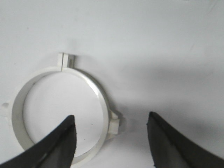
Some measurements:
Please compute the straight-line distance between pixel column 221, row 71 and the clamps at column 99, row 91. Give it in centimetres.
roughly 13.5 centimetres
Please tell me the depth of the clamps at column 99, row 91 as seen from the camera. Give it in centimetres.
roughly 19.0 centimetres
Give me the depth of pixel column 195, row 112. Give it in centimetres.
roughly 19.5 centimetres
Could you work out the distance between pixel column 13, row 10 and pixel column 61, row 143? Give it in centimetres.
roughly 20.1 centimetres
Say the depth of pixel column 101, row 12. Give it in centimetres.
roughly 20.5 centimetres
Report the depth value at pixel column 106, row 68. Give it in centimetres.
roughly 20.5 centimetres
